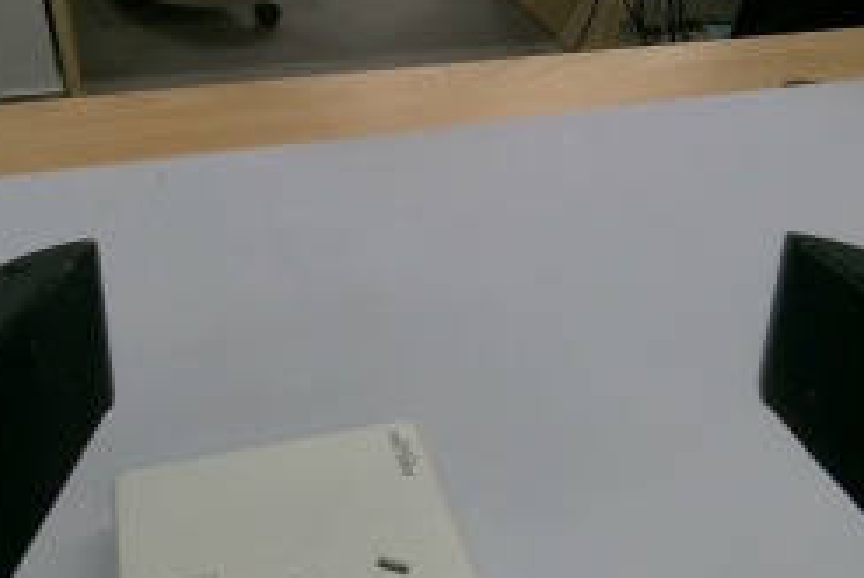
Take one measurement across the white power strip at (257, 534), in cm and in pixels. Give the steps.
Real size ≈ 8.7 cm
Edges: (117, 534), (459, 534)
Size in the image = 459 − 117 = 342 px
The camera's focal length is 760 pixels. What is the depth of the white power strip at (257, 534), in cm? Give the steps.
Depth = focal length × real size / size in the image = 760 × 8.7 / 342 = 19.3 cm
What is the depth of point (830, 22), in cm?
137.1
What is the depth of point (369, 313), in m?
0.287
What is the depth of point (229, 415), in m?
0.248
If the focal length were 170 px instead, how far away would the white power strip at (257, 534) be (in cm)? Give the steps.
Depth = focal length × real size / size in the image = 170 × 8.7 / 342 = 4.3 cm
